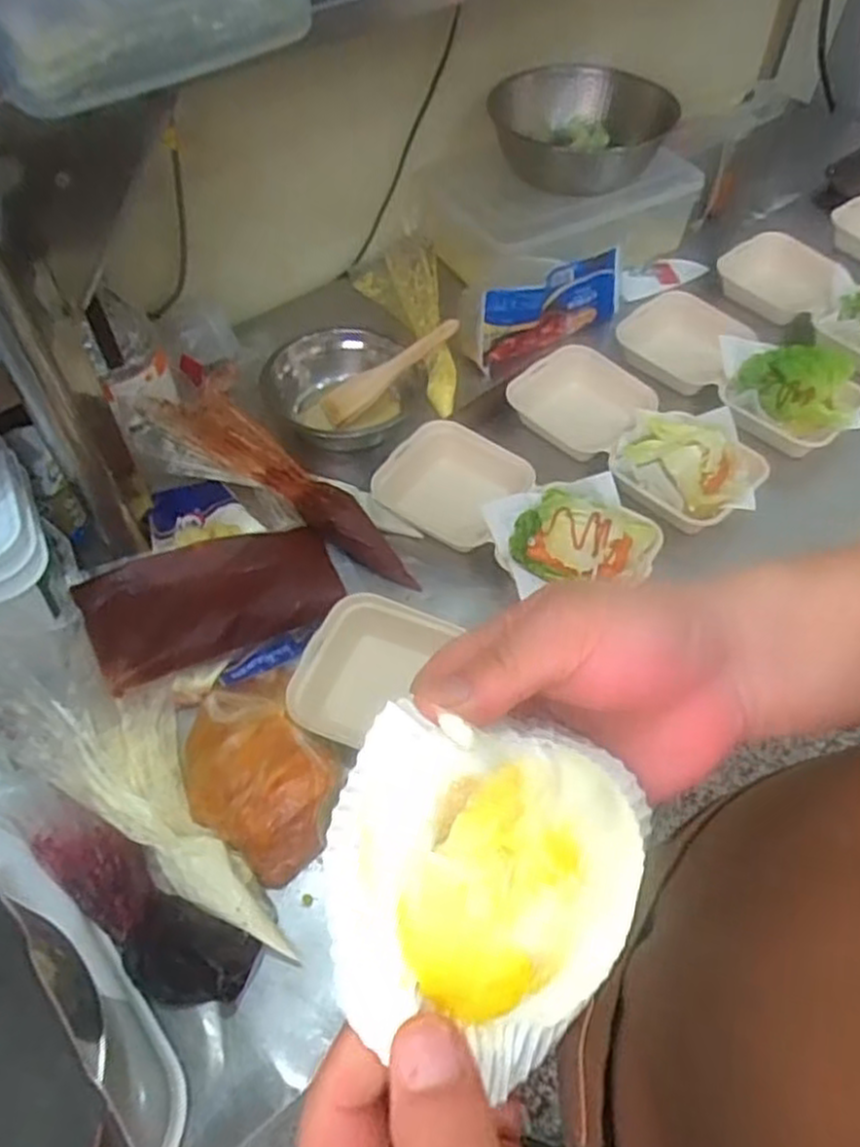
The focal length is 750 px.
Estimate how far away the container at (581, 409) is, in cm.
94.4
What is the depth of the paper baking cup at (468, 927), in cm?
24.0
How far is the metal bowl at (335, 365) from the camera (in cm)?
92.9
